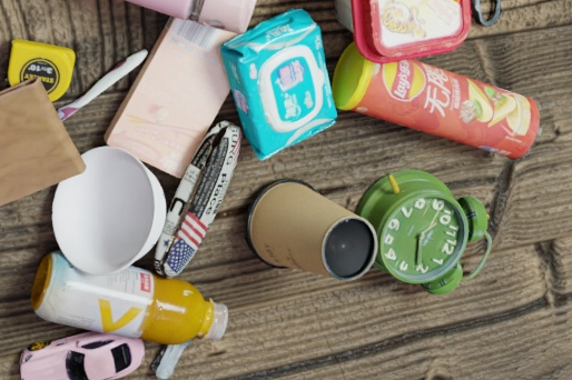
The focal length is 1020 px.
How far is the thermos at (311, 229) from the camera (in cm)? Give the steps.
Edges: (246, 218), (377, 243)
Real size across the view: about 13.0 cm
Size in pixels = sqrt((377 - 246)^2 + (243 - 218)^2) = 133 px
Depth = focal length * real size / size in pixels = 1020 * 13.0 / 133 = 99.7 cm
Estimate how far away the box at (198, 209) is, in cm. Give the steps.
Edges: (236, 124), (160, 275)
Real size across the view: about 16.4 cm
Size in pixels = sqrt((236 - 160)^2 + (275 - 124)^2) = 169 px
Depth = focal length * real size / size in pixels = 1020 * 16.4 / 169 = 99.0 cm
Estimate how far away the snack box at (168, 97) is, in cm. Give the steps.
Edges: (218, 28), (146, 164)
Real size across the view: about 14.7 cm
Size in pixels = sqrt((218 - 146)^2 + (164 - 28)^2) = 154 px
Depth = focal length * real size / size in pixels = 1020 * 14.7 / 154 = 97.4 cm
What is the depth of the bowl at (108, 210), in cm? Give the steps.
Edges: (105, 146), (105, 275)
Real size across the view: about 12.2 cm
Size in pixels = 275 - 146 = 129 px
Depth = focal length * real size / size in pixels = 1020 * 12.2 / 129 = 96.5 cm
